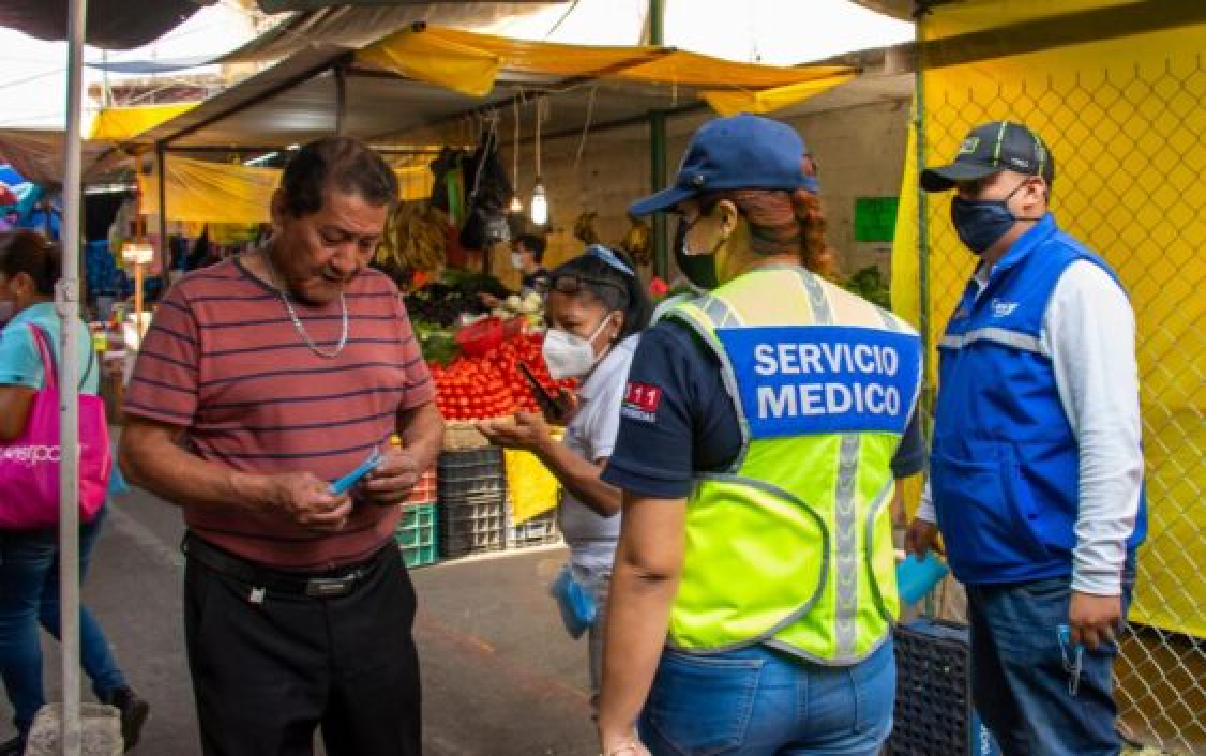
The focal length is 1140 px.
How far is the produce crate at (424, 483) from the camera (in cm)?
692.2
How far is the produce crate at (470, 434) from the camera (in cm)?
693.4
